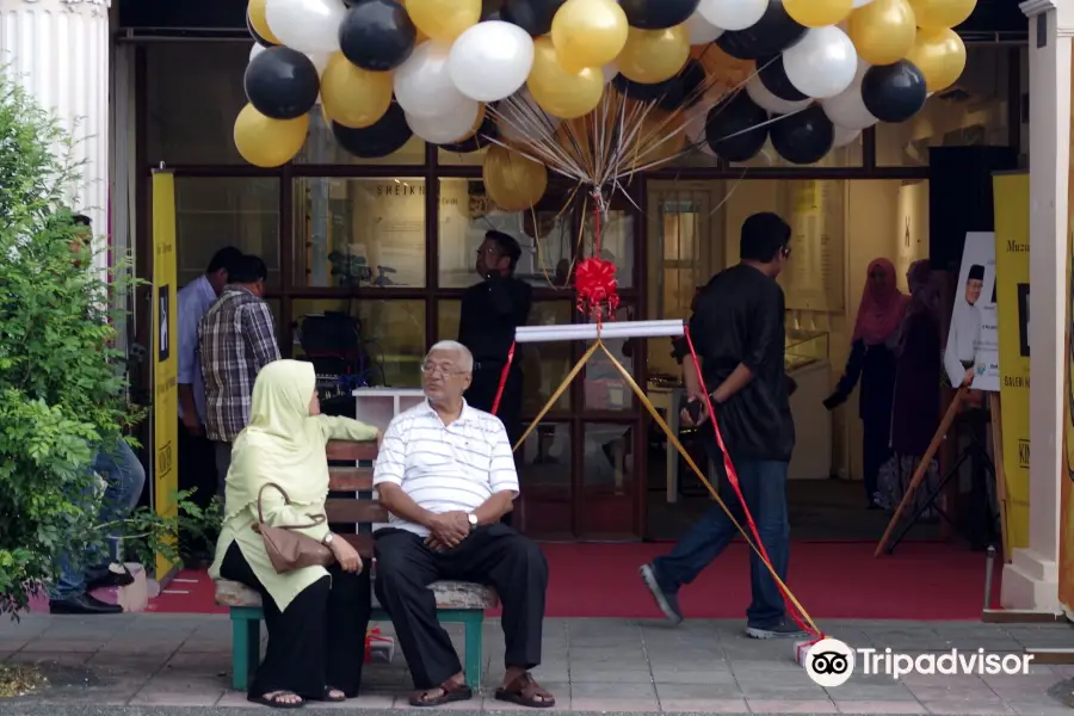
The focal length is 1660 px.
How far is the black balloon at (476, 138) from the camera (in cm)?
760.5
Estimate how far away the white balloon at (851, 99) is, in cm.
724.2
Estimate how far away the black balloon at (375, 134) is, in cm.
723.8
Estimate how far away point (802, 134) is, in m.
7.41
